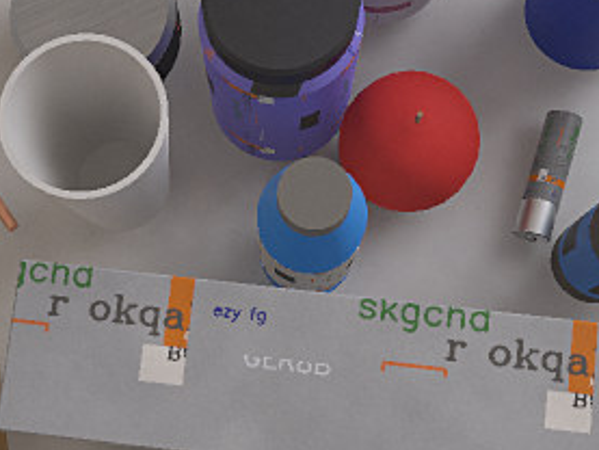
Input: depth of the point at (373, 152)
(A) 77 centimetres
(B) 30 centimetres
(C) 48 centimetres
(D) 123 centimetres
Output: C
Input: Work out which of the point at (27, 1) and the point at (308, 161) is closer to the camera.
(A) the point at (308, 161)
(B) the point at (27, 1)
Output: A
Input: From where this photo was taken, how far away is the point at (466, 107)?
(A) 27 centimetres
(B) 49 centimetres
Output: B
Input: What's the distance to the point at (338, 96) from the camera position?
(A) 111 centimetres
(B) 47 centimetres
(C) 72 centimetres
Output: B
Input: Between the point at (466, 107) and the point at (314, 24), what's the distance?
(A) 10 centimetres
(B) 22 centimetres
(C) 5 centimetres
(D) 2 centimetres
Output: A
